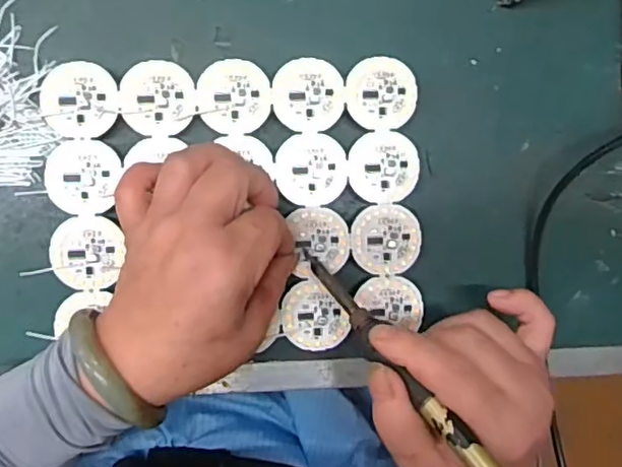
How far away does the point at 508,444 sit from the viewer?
288 mm

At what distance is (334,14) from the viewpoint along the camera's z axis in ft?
1.270

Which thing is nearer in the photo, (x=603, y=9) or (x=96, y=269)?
(x=96, y=269)

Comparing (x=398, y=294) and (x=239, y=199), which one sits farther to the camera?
(x=398, y=294)

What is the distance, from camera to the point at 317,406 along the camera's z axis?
477 millimetres

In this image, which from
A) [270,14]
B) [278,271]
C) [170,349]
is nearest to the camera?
[170,349]

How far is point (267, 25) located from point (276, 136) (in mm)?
72

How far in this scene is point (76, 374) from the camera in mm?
305

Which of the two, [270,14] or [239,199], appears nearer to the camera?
[239,199]

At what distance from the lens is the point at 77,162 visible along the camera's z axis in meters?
0.359

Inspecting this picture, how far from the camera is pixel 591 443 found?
50.17 inches

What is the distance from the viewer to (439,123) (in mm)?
398

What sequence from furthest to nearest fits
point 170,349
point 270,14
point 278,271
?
1. point 270,14
2. point 278,271
3. point 170,349

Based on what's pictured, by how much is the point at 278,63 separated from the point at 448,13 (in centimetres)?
11.6

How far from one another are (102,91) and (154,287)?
0.429ft

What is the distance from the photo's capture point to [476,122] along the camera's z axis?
403 mm

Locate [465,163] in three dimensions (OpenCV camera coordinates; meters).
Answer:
(0.102, -0.046, 0.403)

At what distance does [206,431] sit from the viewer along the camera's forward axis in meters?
0.456

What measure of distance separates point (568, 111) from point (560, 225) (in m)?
0.077

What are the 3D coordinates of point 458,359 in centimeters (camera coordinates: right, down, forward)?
(7.3, 6.2, 30.0)

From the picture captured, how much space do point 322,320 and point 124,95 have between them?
0.180m

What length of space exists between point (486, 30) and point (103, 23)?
0.242m

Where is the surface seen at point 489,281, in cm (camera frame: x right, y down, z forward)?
(11.9, 3.2, 40.5)
